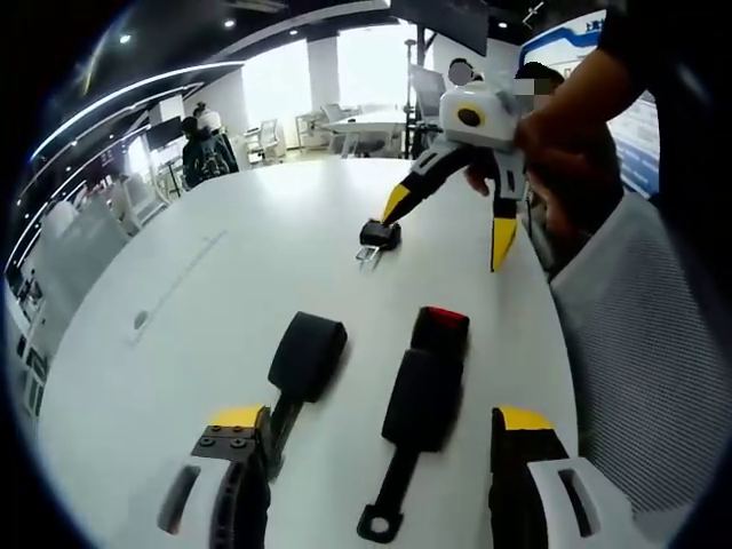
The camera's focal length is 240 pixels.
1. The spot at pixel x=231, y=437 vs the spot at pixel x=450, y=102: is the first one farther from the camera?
No
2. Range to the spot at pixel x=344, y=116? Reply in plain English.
Its depth is about 84.8in.
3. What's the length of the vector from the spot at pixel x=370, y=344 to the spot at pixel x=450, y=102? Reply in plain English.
9.7in or so.
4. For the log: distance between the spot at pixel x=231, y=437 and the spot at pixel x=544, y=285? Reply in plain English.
Best guess: 14.0in.
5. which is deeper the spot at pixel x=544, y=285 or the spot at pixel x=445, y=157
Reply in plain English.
Looks like the spot at pixel x=544, y=285.
